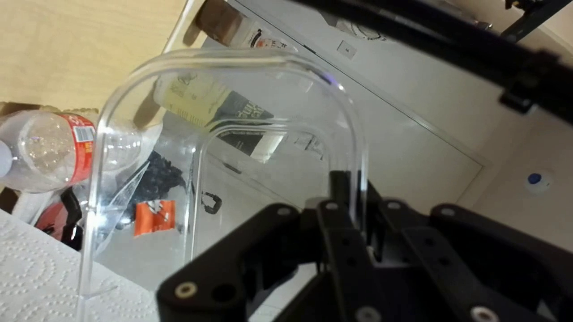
The distance from the camera to the spot at pixel <30, 82> is 26.0 cm.
The Euclidean distance from the spot at pixel <434, 173> to the spot at pixel <30, 82> measures 249.9 cm.
For the spot at pixel <365, 281> versus the spot at pixel <171, 14>, the deeper object is the spot at pixel <171, 14>.
When the spot at pixel <22, 48> and the spot at pixel <357, 285> are compared by camera distance, the farther is the spot at pixel <22, 48>.
The estimated distance from the spot at pixel <365, 281> to the spot at pixel <440, 189> is 260.6 cm.
